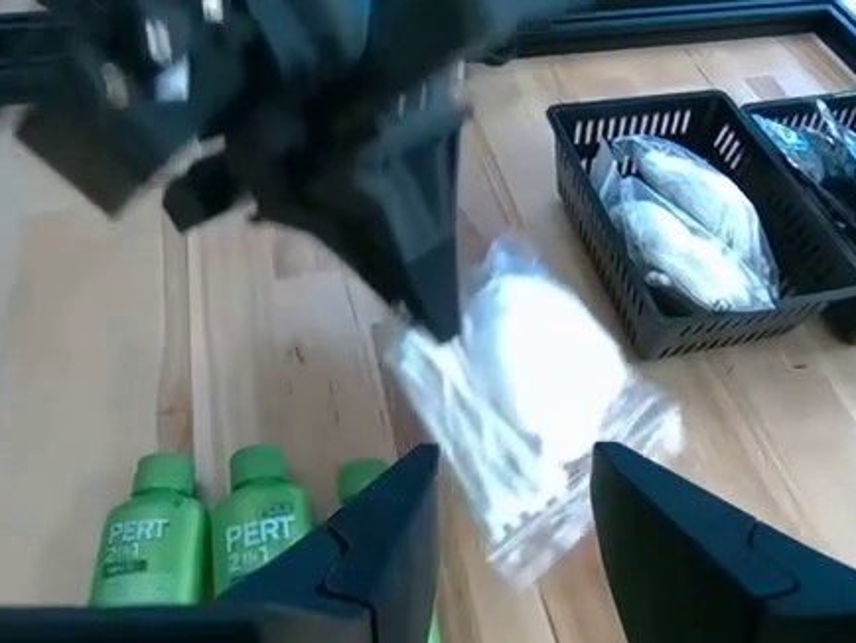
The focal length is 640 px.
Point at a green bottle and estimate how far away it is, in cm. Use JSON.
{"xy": [152, 545], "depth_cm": 23.2}
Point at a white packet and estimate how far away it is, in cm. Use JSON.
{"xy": [474, 387], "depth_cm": 22.4}
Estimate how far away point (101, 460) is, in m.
0.28
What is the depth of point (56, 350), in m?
0.31
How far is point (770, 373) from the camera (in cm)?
32.6
